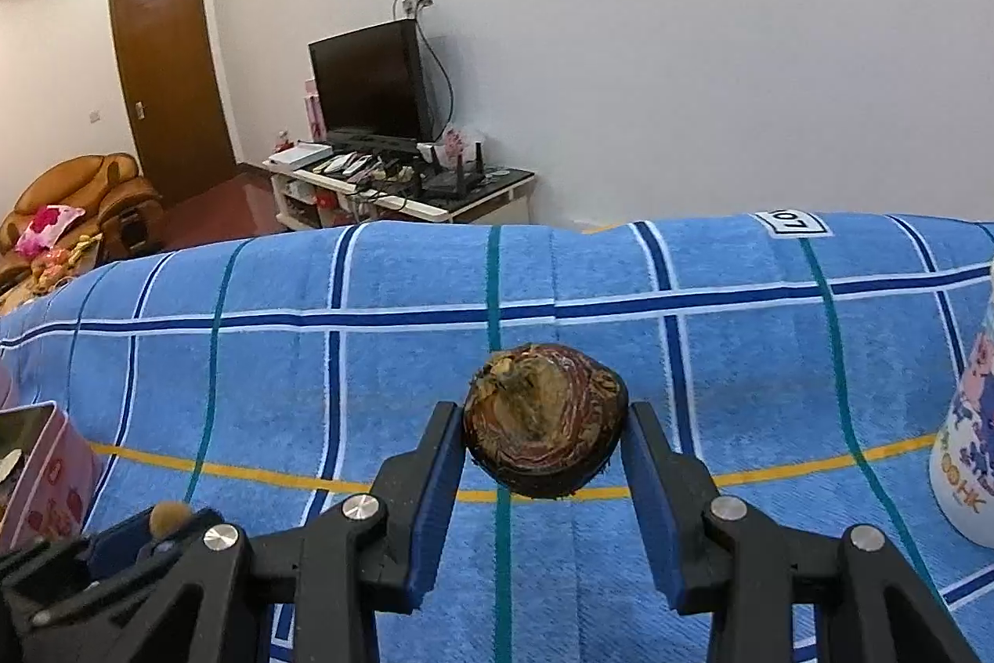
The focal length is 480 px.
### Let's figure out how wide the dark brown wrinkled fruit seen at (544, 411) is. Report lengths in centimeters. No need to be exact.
4 centimeters, roughly.

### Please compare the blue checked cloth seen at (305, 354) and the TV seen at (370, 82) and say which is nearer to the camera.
The blue checked cloth is closer to the camera.

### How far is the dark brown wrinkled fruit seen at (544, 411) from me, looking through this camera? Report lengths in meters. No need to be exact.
About 0.11 meters.

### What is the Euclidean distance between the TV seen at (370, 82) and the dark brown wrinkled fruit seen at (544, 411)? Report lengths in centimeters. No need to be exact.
approx 187 centimeters

